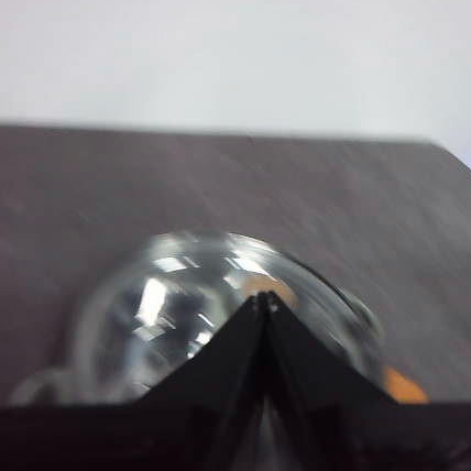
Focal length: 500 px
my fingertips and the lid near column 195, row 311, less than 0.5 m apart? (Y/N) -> Y
